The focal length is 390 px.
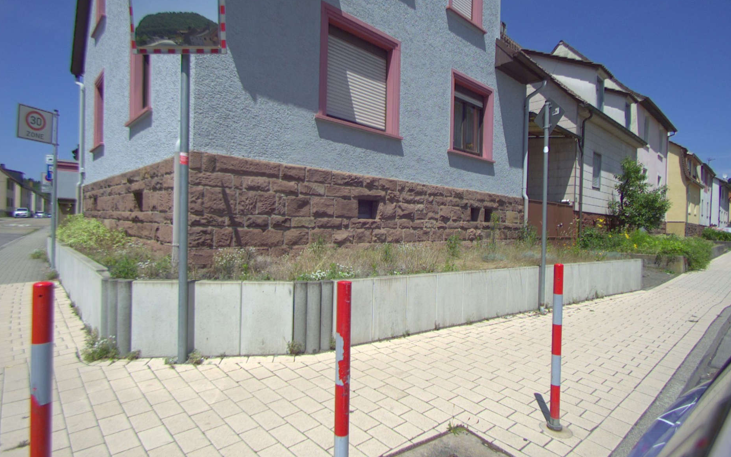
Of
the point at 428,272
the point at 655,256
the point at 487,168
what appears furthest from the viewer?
the point at 655,256

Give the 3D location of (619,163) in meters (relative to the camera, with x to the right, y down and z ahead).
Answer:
(11.04, -2.71, 17.16)

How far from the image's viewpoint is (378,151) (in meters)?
6.85

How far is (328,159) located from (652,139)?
902 inches

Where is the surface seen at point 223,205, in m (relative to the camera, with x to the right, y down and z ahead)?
(-1.79, -0.28, 4.84)

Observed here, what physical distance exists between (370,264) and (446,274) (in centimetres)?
120

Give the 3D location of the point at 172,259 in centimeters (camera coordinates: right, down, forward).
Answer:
(-234, 37, 466)

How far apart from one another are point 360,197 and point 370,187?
0.83ft

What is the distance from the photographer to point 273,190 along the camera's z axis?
5.35 metres

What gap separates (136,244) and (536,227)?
30.7 feet

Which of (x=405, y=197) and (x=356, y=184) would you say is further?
(x=405, y=197)

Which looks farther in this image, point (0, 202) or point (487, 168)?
point (0, 202)

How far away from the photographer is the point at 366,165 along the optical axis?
21.9ft

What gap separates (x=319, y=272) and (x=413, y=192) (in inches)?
155

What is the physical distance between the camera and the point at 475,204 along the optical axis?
29.8 feet

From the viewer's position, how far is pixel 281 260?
467 centimetres

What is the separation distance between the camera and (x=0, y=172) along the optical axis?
2397 inches

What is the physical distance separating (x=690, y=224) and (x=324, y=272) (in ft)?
123

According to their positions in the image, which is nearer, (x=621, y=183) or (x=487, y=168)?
(x=487, y=168)

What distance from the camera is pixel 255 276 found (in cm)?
402

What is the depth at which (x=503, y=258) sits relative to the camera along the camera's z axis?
21.4 ft

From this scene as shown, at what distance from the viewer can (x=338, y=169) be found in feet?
20.5

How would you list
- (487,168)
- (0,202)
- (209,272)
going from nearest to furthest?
(209,272) → (487,168) → (0,202)
